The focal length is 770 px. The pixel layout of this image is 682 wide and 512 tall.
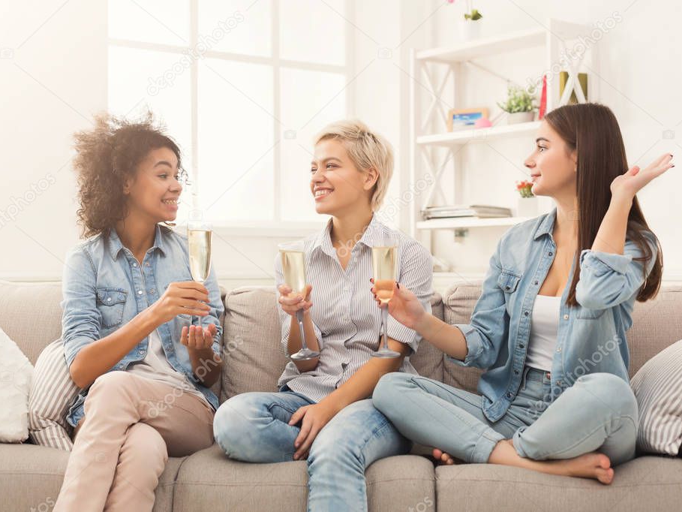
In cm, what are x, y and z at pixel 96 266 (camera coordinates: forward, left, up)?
(210, 66, -3)

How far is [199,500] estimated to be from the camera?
5.74 ft

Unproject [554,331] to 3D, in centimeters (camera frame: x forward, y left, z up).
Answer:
(194, -54, -19)

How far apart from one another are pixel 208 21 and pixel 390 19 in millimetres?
989

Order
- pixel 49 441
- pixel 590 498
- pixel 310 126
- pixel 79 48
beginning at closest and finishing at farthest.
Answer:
pixel 590 498 < pixel 49 441 < pixel 79 48 < pixel 310 126

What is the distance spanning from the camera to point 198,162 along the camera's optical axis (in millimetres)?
4144

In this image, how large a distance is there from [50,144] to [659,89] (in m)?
2.74

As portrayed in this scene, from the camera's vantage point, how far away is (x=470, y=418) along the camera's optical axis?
1826 mm

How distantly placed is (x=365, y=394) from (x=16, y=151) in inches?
91.5

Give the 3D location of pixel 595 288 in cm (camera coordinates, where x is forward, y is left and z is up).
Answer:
(176, -58, -7)

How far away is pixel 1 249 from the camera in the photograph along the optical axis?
136 inches

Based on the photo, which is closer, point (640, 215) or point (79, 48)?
point (640, 215)

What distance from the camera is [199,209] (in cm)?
412

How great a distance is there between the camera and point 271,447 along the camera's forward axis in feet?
5.96

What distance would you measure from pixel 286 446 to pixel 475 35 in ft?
8.94

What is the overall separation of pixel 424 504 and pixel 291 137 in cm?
291

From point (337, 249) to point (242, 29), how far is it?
2423 mm

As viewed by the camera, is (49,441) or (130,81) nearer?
(49,441)

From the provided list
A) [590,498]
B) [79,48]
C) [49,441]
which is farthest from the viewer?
[79,48]

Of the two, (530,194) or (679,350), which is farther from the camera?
(530,194)

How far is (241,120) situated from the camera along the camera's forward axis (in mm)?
4257

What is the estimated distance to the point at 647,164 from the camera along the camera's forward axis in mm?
3345

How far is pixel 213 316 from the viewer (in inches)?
87.7
